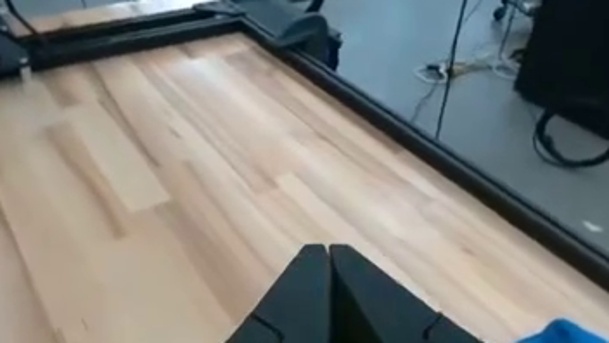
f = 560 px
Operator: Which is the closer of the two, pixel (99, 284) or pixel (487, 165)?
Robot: Pixel (99, 284).
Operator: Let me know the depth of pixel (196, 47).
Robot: Approximately 78.0 cm.
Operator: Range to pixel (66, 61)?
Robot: Approximately 70.3 cm.
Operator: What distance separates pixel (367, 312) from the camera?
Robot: Approximately 7.6 cm.
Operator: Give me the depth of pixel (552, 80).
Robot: Approximately 245.4 cm.
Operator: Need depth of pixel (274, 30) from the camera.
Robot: Approximately 78.9 cm.
